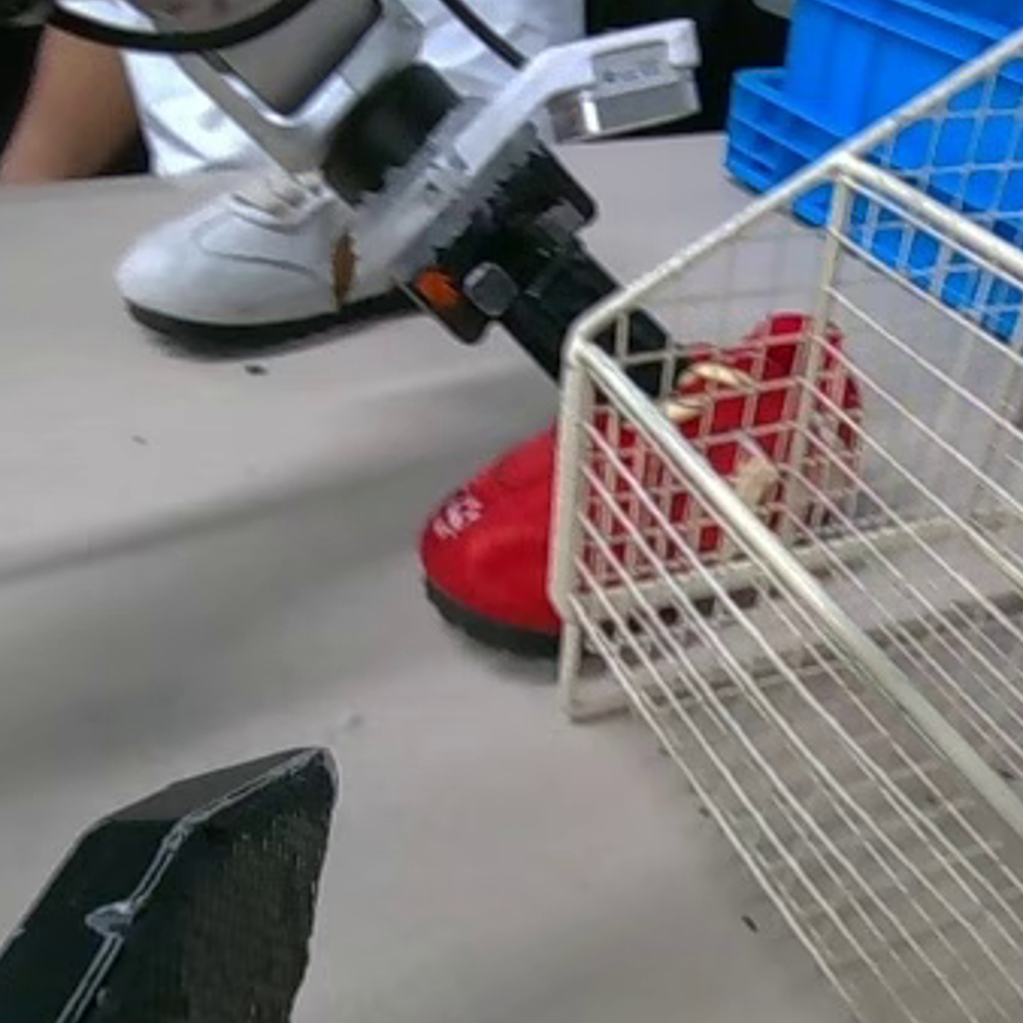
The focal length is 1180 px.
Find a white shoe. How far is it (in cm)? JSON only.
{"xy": [249, 270], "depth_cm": 45.0}
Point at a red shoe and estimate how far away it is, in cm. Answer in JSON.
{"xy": [740, 404], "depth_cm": 31.3}
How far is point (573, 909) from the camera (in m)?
0.271
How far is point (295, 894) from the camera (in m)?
0.092
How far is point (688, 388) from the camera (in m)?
0.317
